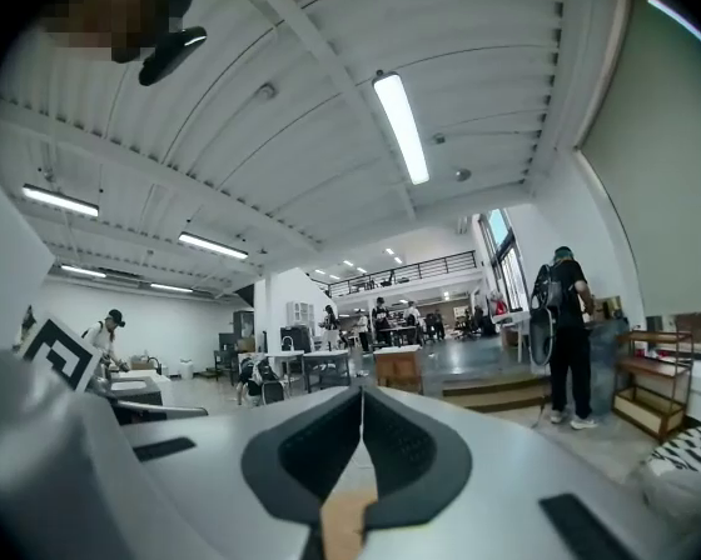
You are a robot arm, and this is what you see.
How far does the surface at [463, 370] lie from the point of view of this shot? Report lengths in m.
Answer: 2.34
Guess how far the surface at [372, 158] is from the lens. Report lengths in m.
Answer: 1.92
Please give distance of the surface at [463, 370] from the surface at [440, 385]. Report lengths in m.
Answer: 0.44
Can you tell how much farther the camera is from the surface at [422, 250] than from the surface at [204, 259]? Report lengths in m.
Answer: 1.13
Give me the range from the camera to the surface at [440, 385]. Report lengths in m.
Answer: 2.29
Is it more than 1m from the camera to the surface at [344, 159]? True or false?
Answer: True.
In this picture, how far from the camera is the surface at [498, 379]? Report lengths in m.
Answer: 1.82
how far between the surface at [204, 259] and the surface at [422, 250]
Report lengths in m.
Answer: 5.24
